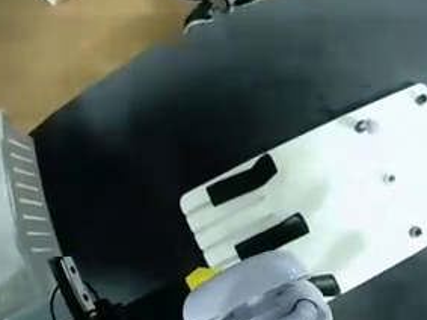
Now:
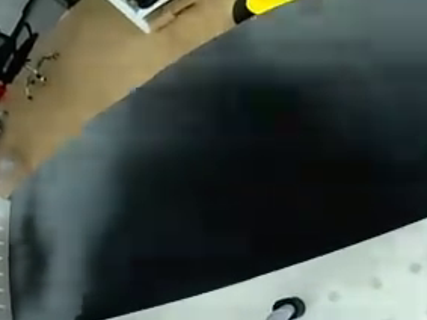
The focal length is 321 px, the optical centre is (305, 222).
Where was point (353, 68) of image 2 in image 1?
[358, 27]
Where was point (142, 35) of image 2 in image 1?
[49, 7]
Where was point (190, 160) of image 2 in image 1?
[275, 68]
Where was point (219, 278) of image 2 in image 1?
[312, 125]
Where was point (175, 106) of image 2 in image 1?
[249, 38]
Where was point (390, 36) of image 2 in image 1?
[373, 13]
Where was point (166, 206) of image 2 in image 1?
[263, 93]
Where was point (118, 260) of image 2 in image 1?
[225, 132]
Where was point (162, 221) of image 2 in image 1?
[262, 102]
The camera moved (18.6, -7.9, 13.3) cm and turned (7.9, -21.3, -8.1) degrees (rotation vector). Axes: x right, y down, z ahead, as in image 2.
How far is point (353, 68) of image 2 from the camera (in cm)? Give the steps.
Same point in image 1: (358, 27)
Lens distortion: too large to triangulate
Depth by eye ≈ 17.5 cm
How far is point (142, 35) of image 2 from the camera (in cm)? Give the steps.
Same point in image 1: (49, 7)
Lens distortion: too large to triangulate
Depth by eye ≈ 147.8 cm
